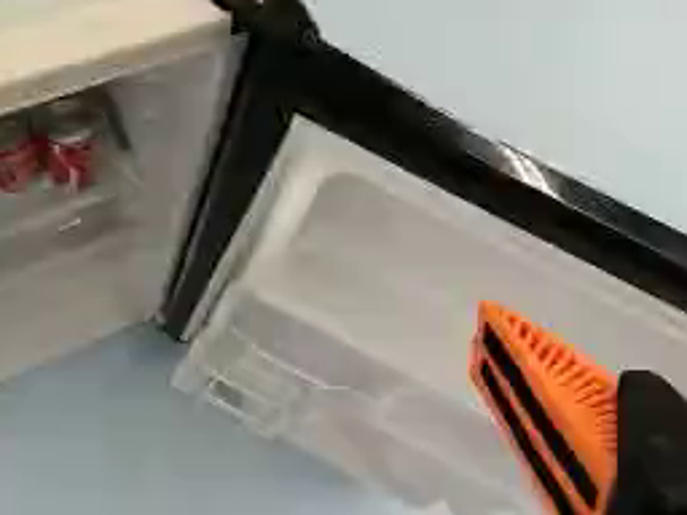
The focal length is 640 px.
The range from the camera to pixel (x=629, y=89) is 60 inches.
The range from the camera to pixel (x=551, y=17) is 60 inches.
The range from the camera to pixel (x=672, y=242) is 14 inches.
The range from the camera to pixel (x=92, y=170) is 25 inches.
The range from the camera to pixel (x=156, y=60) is 12 inches.
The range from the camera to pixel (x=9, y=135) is 22 inches.
